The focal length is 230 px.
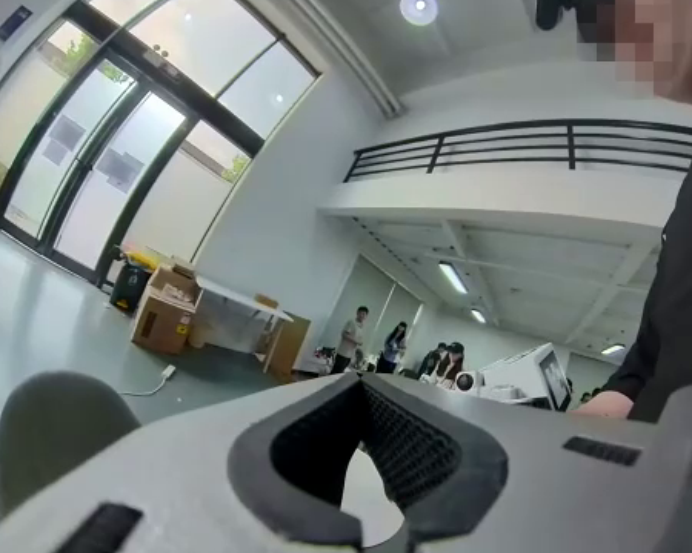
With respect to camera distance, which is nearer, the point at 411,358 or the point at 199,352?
the point at 199,352

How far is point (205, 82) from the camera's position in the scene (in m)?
2.217

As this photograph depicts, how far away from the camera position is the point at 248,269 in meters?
3.037

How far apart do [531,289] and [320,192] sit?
3.801 m

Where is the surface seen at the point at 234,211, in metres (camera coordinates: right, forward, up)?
(-1.440, 2.763, 0.826)

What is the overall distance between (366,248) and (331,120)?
2.404 m

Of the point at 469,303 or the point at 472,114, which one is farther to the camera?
the point at 469,303

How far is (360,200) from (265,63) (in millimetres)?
2672

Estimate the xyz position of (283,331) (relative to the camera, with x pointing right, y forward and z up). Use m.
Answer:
(-0.985, 3.590, -0.869)

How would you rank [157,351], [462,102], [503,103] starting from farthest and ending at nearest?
[462,102] > [503,103] > [157,351]

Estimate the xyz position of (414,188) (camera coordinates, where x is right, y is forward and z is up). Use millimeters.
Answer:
(755, 2383, 978)

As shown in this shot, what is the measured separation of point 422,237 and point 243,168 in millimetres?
2849

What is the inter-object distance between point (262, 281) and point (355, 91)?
3726 mm

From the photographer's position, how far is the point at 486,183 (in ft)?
6.000

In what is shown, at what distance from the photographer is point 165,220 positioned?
2421 mm

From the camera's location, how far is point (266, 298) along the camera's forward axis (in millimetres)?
2941

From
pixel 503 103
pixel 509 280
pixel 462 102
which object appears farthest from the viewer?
pixel 509 280

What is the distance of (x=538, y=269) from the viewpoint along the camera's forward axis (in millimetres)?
2491

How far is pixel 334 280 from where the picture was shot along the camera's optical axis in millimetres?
4126

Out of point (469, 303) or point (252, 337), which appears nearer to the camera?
point (252, 337)

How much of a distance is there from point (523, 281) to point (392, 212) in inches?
96.14

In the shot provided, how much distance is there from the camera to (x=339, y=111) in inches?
133.14

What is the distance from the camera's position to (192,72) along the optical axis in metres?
2.071
